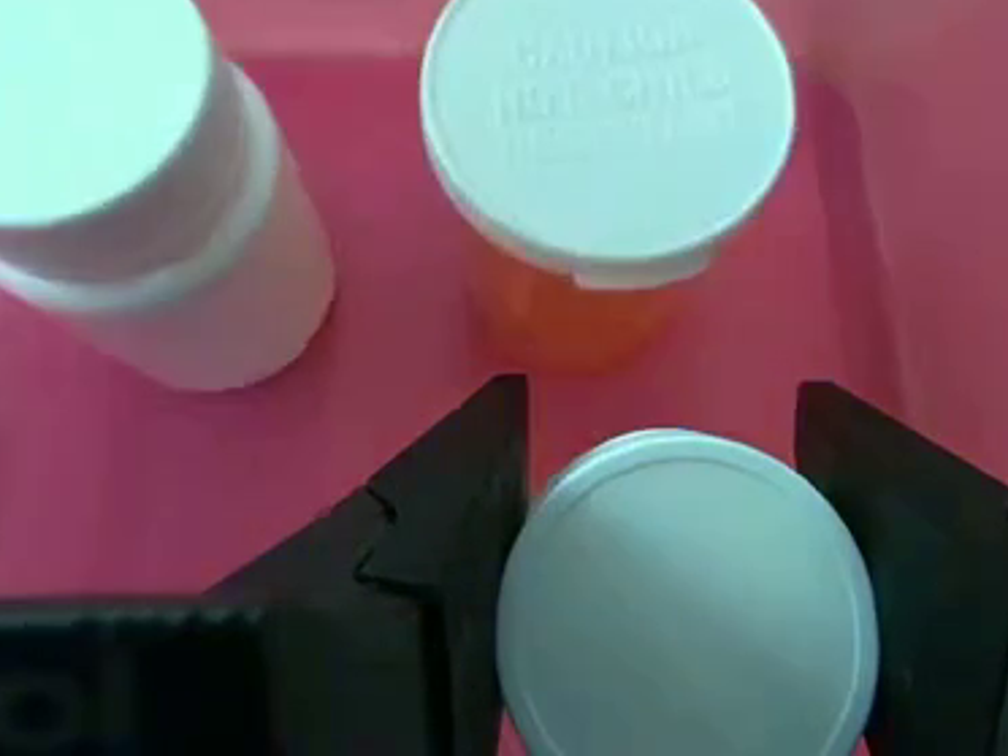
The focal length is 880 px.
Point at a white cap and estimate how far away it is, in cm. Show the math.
Position in the image: (605, 104)
Edge pixels: (437, 21), (771, 188)
Size in pixels = √((771 - 437)² + (188 - 21)²) = 373 px
True size ≈ 4.2 cm
Distance = focal length · true size / size in pixels = 880 · 4.2 / 373 = 9.9 cm
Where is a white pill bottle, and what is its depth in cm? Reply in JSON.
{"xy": [104, 134], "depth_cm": 8.9}
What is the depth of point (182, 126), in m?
0.091
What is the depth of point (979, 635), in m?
0.067
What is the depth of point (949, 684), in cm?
7.2
